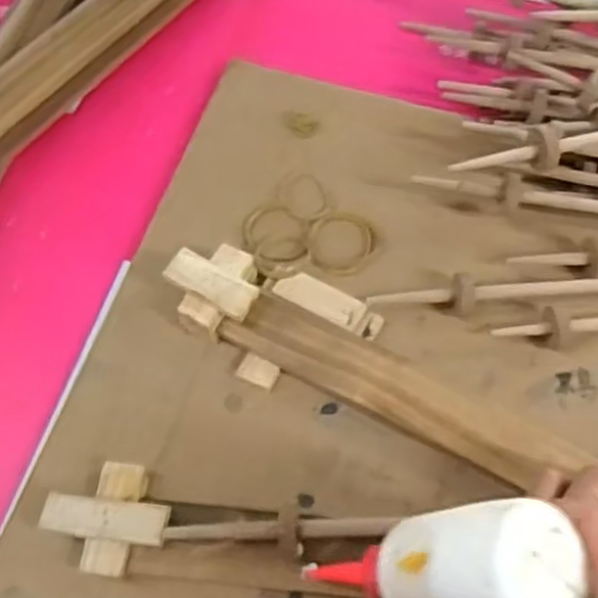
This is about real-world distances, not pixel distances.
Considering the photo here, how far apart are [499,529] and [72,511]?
0.945 ft

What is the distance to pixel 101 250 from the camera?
69.7 cm

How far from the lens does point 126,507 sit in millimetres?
520

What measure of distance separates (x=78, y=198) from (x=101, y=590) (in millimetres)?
325

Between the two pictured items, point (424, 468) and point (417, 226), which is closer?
point (424, 468)

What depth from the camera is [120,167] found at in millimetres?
713

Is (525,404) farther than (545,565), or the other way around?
(525,404)

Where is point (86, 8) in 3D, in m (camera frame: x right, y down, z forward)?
(-0.187, -0.257, 0.684)

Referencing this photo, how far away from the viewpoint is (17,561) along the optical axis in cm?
53.5

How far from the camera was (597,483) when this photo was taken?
0.461 meters

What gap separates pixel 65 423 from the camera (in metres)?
0.576

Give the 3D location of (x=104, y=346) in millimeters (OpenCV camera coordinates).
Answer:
(-144, 34, 595)

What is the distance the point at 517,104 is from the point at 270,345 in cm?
29.5

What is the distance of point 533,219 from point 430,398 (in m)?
0.183

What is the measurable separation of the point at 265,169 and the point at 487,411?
0.902 ft

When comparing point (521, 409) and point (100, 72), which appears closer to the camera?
point (521, 409)

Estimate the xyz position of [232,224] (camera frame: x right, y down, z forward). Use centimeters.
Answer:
(-5.5, -6.3, 65.2)

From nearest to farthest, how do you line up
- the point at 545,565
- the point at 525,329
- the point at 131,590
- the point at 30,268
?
the point at 545,565
the point at 131,590
the point at 525,329
the point at 30,268

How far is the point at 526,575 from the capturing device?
0.354 meters

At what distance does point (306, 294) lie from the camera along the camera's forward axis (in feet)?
1.954

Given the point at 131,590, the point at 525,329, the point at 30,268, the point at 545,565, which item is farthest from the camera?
the point at 30,268

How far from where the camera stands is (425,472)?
0.553m

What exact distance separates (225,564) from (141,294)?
207mm
